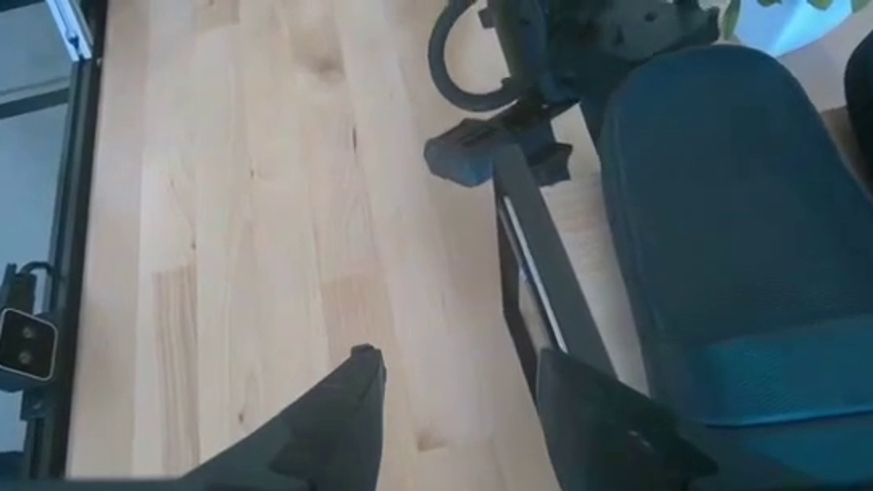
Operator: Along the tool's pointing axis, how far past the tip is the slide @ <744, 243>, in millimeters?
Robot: 73 millimeters
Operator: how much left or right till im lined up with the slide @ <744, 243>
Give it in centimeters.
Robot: Right by 9.9 centimeters
